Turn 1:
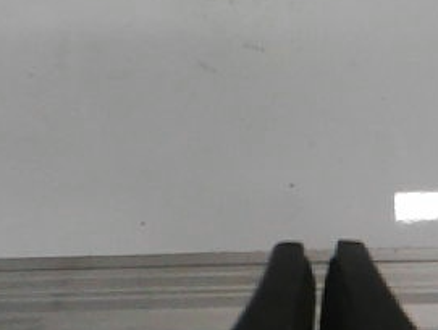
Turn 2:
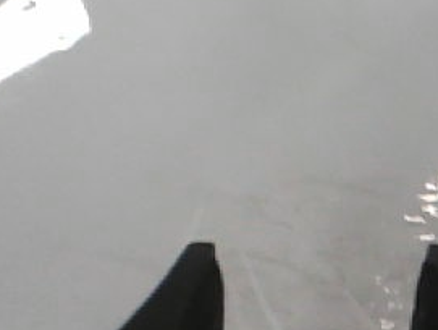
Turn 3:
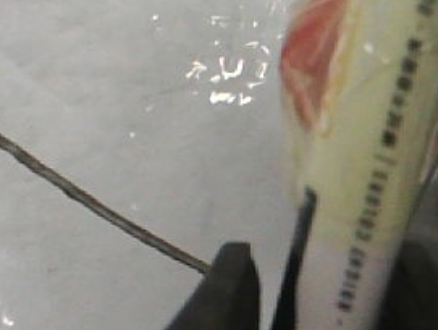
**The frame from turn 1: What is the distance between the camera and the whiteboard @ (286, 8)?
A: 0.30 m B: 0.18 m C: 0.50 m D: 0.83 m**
B

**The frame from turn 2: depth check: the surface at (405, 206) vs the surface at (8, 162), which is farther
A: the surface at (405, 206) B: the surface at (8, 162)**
A

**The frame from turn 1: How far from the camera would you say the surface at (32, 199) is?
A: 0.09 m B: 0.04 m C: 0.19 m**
C

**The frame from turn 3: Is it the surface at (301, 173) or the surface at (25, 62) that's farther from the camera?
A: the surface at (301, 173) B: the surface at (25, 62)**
B

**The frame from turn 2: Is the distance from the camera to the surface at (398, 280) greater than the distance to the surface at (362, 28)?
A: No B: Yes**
A

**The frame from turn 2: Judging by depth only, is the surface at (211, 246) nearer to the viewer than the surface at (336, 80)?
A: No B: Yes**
B

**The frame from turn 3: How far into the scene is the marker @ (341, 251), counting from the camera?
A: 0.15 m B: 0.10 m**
B

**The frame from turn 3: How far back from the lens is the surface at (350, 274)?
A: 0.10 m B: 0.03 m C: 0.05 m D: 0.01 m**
A

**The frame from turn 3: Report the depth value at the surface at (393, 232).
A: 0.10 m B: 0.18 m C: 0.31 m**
A

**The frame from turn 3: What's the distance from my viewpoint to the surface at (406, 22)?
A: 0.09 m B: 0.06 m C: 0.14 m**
A

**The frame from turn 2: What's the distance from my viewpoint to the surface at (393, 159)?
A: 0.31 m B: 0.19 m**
A

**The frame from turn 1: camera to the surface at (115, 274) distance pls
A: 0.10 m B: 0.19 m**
B

